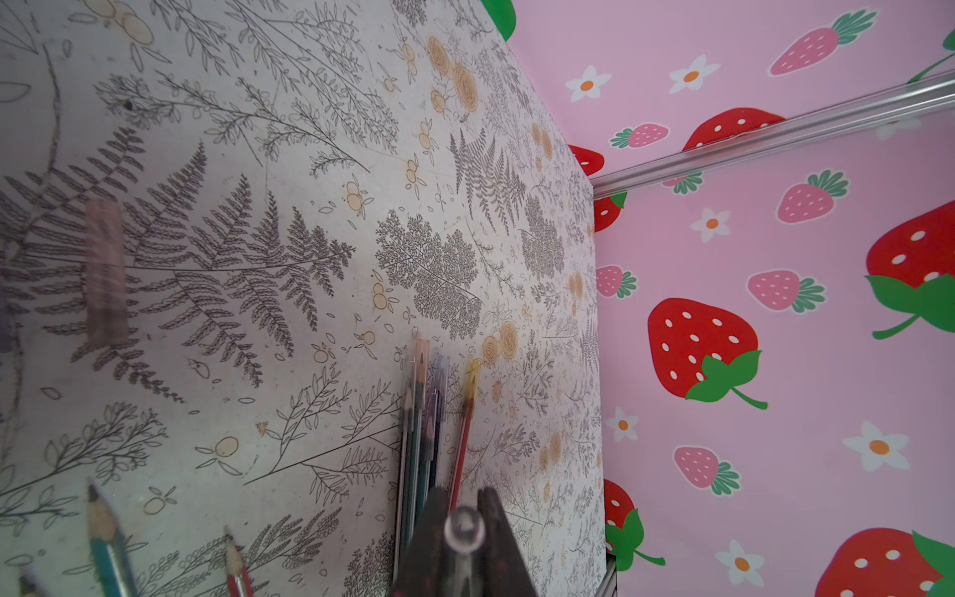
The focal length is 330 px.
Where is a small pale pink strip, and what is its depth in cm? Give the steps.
Location: (105, 273)
Opposite edges: (102, 198), (107, 345)
Size in pixels = sqrt((107 - 102)^2 + (345 - 198)^2) = 147 px
True size ≈ 4.8 cm
Distance = focal length * true size / size in pixels = 330 * 4.8 / 147 = 10.8 cm
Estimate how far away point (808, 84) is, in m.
0.495
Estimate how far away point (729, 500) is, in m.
0.557
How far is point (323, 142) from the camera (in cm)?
19.1
